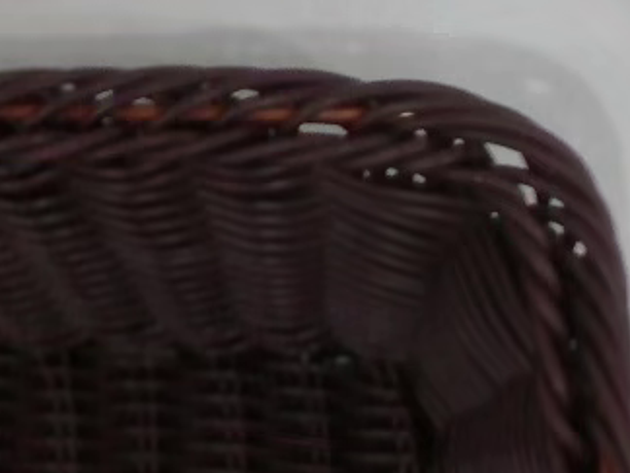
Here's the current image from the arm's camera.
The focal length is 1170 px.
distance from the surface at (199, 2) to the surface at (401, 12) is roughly 0.053 meters
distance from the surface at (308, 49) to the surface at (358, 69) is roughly 0.014 meters
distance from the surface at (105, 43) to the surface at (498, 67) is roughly 0.103 meters
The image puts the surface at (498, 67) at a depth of 0.297 meters.
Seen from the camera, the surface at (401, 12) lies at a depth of 0.301 meters.
